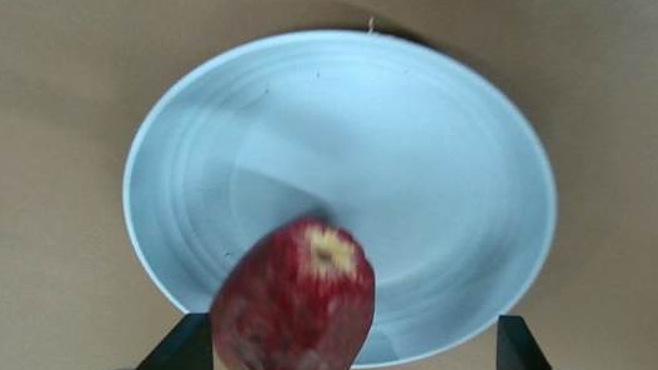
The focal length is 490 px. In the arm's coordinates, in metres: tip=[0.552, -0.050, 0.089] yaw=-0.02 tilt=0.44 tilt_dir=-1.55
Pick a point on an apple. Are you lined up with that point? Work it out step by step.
Apple: at (295, 306)
Spot straight below the gripper: (359, 189)
Gap right in the image ≈ -0.026 m
Gap up in the image ≈ -0.011 m
Image right, in the arm's axes = (cos(yaw), sin(yaw)) = (cos(-0.02), sin(-0.02)) = (1.000, -0.020)
Image up, in the arm's axes = (-sin(yaw), cos(yaw)) = (0.020, 1.000)
Move = gap right · image right + gap up · image up = -0.026 · (1.000, -0.020) + (-0.011) · (0.020, 1.000) = (-0.026, -0.010) m
New position = tip + move = (0.552, -0.050) + (-0.026, -0.010) = (0.526, -0.060) m
Length of the move = √((-0.026)² + (-0.010)²) = 0.028 m
Lined up (within 0.02 m)? 0.028 ≥ 0.02, so no
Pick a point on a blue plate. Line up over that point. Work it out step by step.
Blue plate: at (481, 168)
Spot straight below the gripper: (359, 189)
Gap right in the image ≈ 0.060 m
Gap up in the image ≈ 0.012 m
Image right, in the arm's axes = (cos(yaw), sin(yaw)) = (cos(-0.02), sin(-0.02)) = (1.000, -0.020)
Image up, in the arm's axes = (-sin(yaw), cos(yaw)) = (0.020, 1.000)
Move = gap right · image right + gap up · image up = 0.060 · (1.000, -0.020) + 0.012 · (0.020, 1.000) = (0.060, 0.011) m
New position = tip + move = (0.552, -0.050) + (0.060, 0.011) = (0.612, -0.039) m
Length of the move = √(0.060² + 0.011²) = 0.061 m
Already lined up (within 0.02 m)? 0.061 ≥ 0.02, so no
